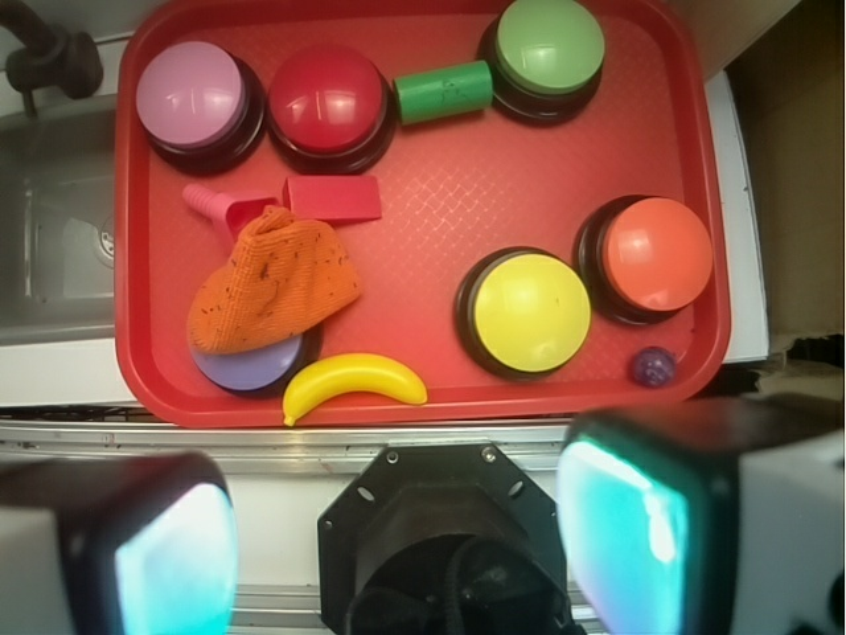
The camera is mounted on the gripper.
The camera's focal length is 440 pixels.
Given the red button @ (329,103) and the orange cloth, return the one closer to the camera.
The orange cloth
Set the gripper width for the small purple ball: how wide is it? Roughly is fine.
About 1in
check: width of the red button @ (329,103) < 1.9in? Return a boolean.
False
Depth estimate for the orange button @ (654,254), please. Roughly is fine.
About 10in
